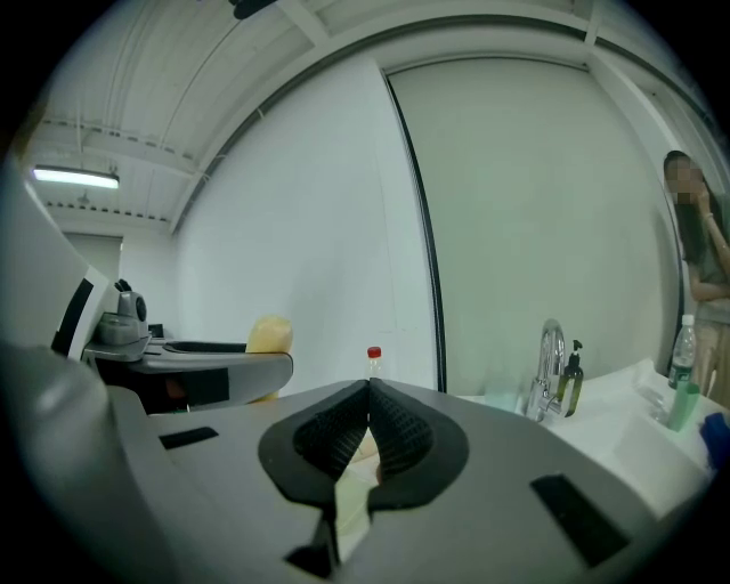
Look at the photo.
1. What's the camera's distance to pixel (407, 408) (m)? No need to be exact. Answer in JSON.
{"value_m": 0.07}
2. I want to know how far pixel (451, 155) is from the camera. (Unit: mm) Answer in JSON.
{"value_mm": 578}
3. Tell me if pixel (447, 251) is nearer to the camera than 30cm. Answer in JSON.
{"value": false}
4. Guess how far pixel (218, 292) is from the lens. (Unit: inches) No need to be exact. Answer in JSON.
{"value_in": 42}
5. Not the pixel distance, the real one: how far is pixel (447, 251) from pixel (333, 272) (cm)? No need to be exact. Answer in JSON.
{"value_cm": 42}
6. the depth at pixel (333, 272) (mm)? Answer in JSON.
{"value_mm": 594}
